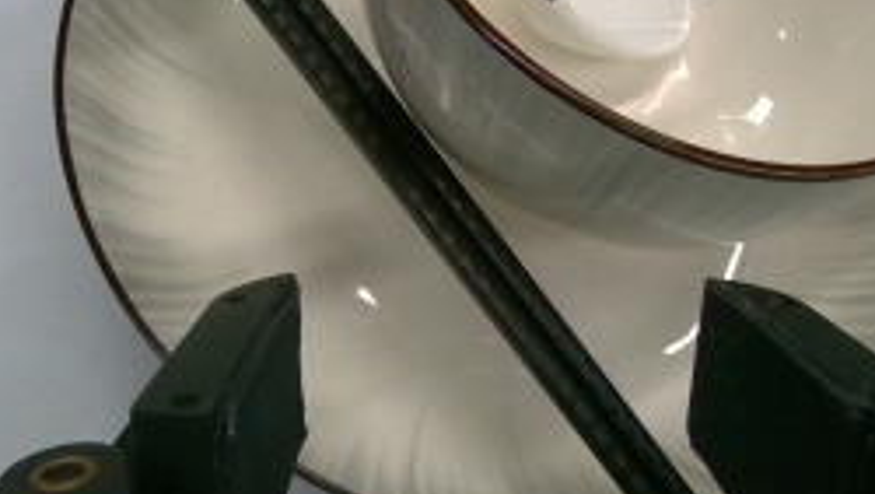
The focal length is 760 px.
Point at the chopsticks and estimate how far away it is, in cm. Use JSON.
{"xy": [519, 303], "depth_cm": 13.1}
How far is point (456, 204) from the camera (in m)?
0.134
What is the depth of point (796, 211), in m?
0.121
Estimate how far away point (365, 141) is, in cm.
13.5
